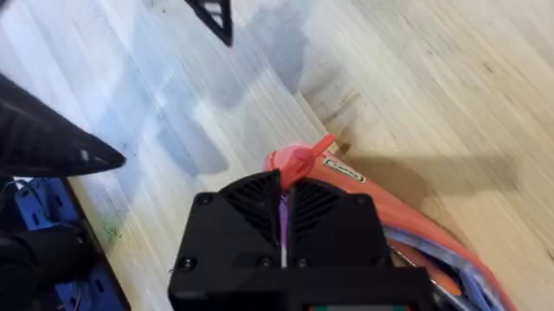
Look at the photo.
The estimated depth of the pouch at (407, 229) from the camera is 20 cm.
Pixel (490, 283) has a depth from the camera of 21 cm.
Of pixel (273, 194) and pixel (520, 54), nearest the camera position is pixel (273, 194).
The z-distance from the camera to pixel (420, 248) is 21 cm.
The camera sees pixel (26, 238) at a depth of 31 cm.
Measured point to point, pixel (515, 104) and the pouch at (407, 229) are 17 cm apart.
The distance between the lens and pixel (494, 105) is 28 cm.
